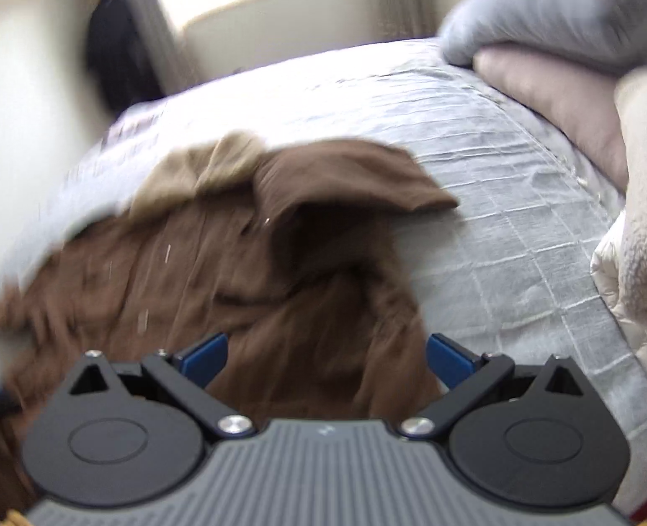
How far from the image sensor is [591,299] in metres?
0.216

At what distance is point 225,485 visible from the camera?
40 millimetres

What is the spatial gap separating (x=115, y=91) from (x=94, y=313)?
2395 millimetres

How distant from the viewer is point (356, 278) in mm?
274

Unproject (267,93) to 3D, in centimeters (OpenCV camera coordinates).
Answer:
(-18.0, -54.0, 88.0)

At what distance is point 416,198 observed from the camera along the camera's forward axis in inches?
12.63

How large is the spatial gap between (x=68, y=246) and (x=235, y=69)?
7.422 feet

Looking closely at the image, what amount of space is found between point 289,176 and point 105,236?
392 millimetres

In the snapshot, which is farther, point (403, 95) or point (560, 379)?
point (403, 95)

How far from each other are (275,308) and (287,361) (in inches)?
2.63

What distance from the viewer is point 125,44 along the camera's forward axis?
1.541 metres

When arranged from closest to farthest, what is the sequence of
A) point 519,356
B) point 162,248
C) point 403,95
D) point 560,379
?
1. point 560,379
2. point 519,356
3. point 162,248
4. point 403,95

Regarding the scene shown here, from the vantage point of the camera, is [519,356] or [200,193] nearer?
[519,356]

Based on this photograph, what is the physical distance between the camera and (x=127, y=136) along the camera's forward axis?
106.4cm

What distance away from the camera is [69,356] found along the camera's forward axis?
0.928 feet

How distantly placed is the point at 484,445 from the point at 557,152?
53.0 cm

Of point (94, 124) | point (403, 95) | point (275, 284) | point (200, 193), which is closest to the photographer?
point (275, 284)

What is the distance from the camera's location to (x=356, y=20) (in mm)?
1860

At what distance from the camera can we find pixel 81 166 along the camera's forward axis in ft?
3.303

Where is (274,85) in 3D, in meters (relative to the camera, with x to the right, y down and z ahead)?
(-0.172, -0.621, 0.956)

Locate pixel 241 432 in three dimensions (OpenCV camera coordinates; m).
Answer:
(-0.017, 0.034, 0.055)

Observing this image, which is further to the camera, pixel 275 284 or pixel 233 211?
pixel 233 211

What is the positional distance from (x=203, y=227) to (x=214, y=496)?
0.405 m
